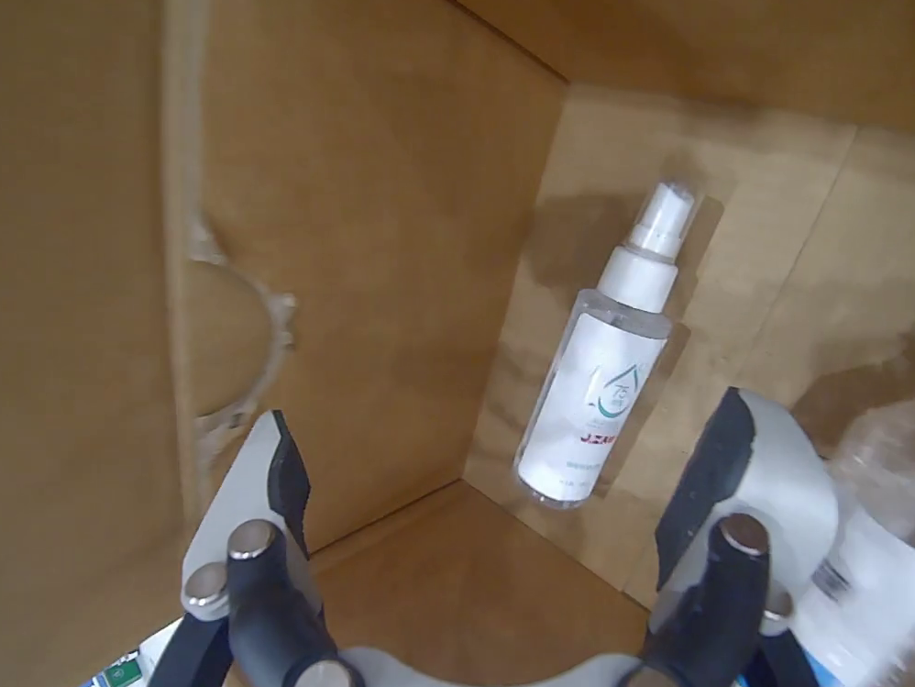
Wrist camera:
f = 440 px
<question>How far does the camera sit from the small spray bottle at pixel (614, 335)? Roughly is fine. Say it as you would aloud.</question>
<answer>Six inches.</answer>
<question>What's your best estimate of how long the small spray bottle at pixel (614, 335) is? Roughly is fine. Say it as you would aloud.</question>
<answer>Five inches.</answer>
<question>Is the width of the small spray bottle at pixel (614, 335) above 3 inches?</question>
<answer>Nope.</answer>
